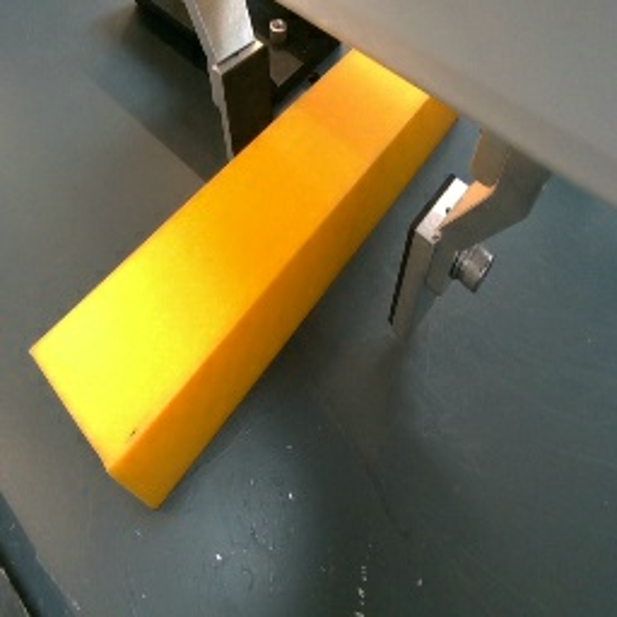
Of the surface at (87, 237) and the surface at (230, 319), nearest the camera position is the surface at (230, 319).
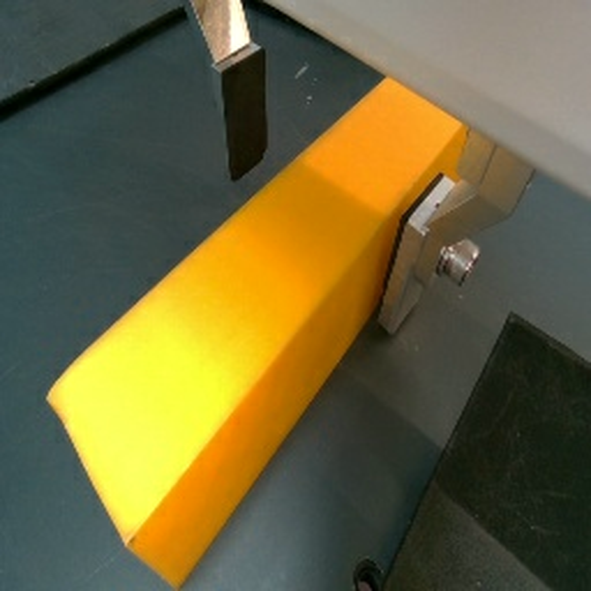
Of the surface at (61, 153) and the surface at (77, 455), nearest the camera position is the surface at (77, 455).
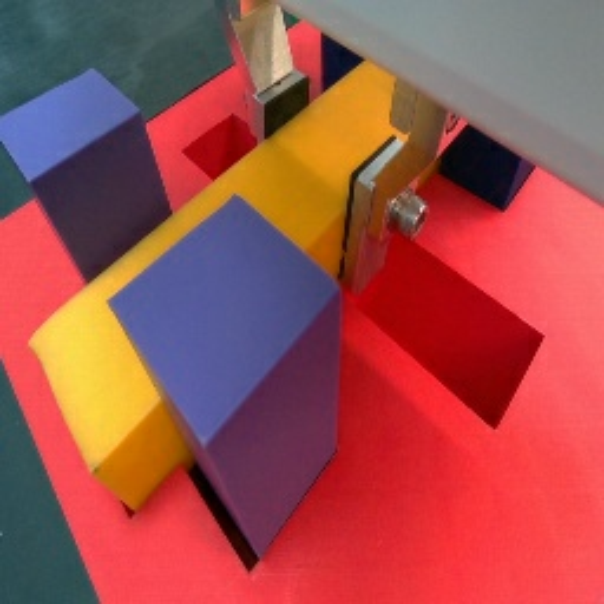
Of the surface at (362, 539) and the surface at (319, 88), nearest the camera position is the surface at (362, 539).
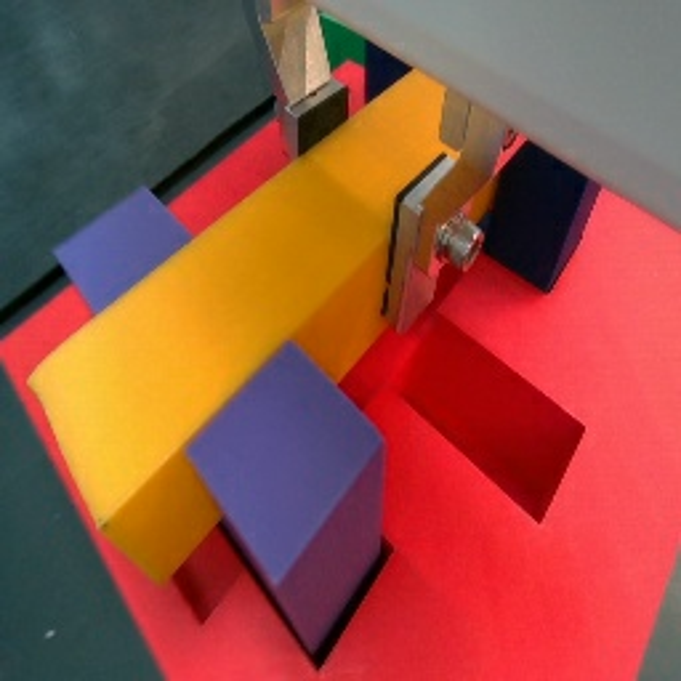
Of the surface at (671, 504) and the surface at (83, 536), nearest the camera position is the surface at (671, 504).
